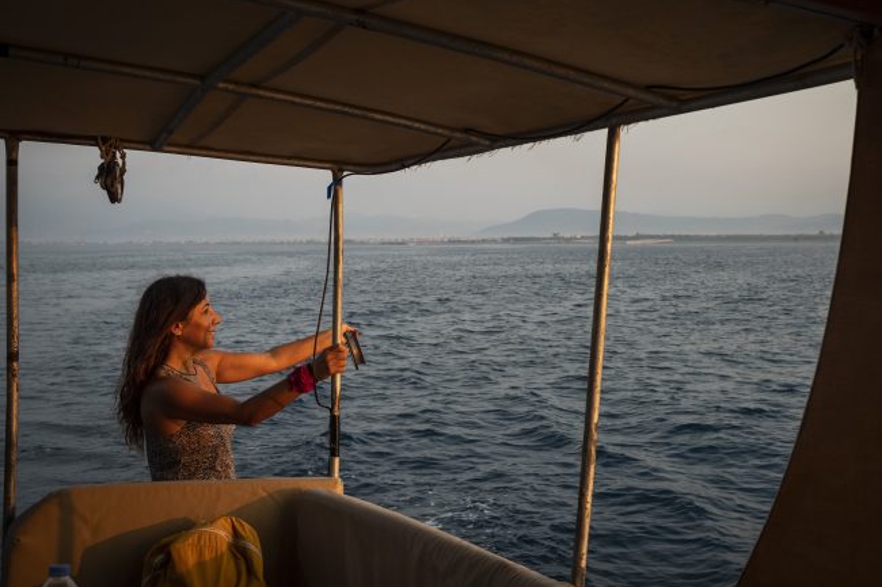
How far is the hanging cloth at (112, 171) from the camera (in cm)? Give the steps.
Endpoints: (116, 140), (110, 203)
Actual span ~ 25.1 cm
Span in pixels = sqrt((116 - 110)**2 + (203 - 140)**2) = 63 px
Focal length ~ 900 px
Depth = focal length * actual span / span in pixels = 900 * 25.1 / 63 = 358.6 cm
